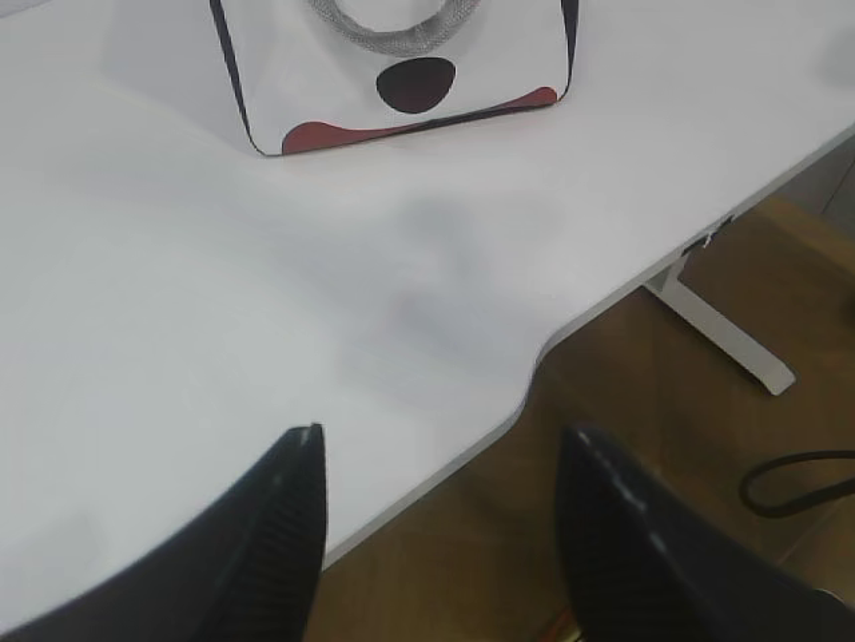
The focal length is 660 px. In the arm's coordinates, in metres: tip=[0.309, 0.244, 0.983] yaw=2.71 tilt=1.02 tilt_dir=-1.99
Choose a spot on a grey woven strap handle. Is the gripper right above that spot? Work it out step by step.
Grey woven strap handle: at (417, 40)
Where the gripper would land: below the image
Gap right in the image ≈ -0.014 m
Gap up in the image ≈ 0.291 m
Image right, in the arm's axes = (cos(yaw), sin(yaw)) = (cos(2.71), sin(2.71)) = (-0.908, 0.418)
Image up, in the arm's axes = (-sin(yaw), cos(yaw)) = (-0.418, -0.908)
Move = gap right · image right + gap up · image up = -0.014 · (-0.908, 0.418) + 0.291 · (-0.418, -0.908) = (-0.109, -0.270) m
Goal = tip + move = (0.309, 0.244) + (-0.109, -0.270) = (0.200, -0.026) m
Length of the move = √((-0.109)² + (-0.270)²) = 0.291 m
Lined up (within 0.02 m)? 0.291 ≥ 0.02, so no
